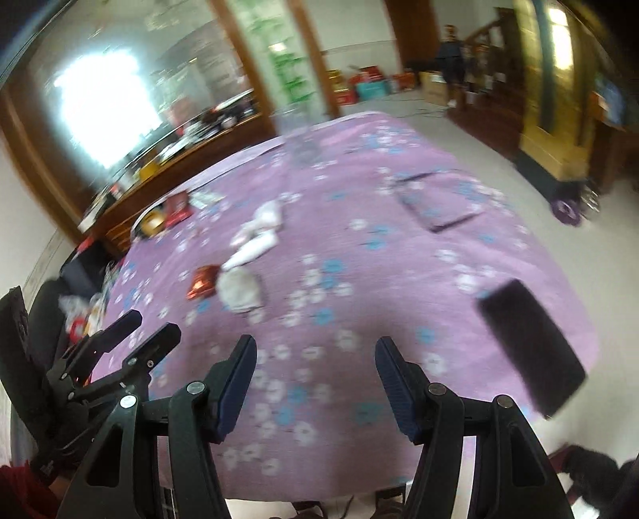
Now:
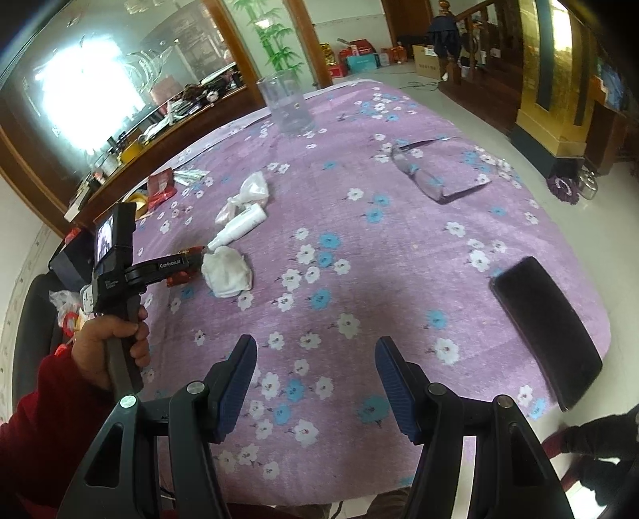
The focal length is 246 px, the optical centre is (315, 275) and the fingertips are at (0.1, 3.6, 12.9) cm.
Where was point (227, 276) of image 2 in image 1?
[240, 294]
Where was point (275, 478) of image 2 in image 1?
[275, 474]
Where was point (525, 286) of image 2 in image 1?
[509, 306]
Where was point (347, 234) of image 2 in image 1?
[349, 260]
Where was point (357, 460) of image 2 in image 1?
[352, 459]
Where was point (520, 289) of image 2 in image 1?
[505, 309]
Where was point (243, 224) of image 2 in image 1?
[256, 248]
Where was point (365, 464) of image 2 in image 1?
[359, 462]
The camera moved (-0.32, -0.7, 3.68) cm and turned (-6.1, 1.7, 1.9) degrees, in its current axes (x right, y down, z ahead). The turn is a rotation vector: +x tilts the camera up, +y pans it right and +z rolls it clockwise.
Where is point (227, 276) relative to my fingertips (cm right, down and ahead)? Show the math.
In image 1: (240, 294)
Lens distortion: small
Without the rotation = (240, 294) rotated by (6.1, -1.7, -1.9) degrees = (232, 270)
Disparity in y = 270 − 276 = -6 px, too small to triangulate
Depth ≈ 29.0 cm
Right of the camera ≈ -10.8 cm
Down from the camera ≈ 0.1 cm
From the fingertips = (right, down, depth) − fingertips = (-10.8, 0.1, 29.0) − (0.1, 3.6, 12.9) = (-10.9, -3.5, 16.1) cm
Between the fingers? no
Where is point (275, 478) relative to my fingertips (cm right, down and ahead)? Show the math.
In image 1: (275, 474)
Lens distortion: too large to triangulate
Depth ≈ 17.1 cm
Right of the camera ≈ -3.8 cm
Down from the camera ≈ 19.3 cm
From the fingertips = (right, down, depth) − fingertips = (-3.8, 19.3, 17.1) − (0.1, 3.6, 12.9) = (-3.9, 15.7, 4.2) cm
Between the fingers? no
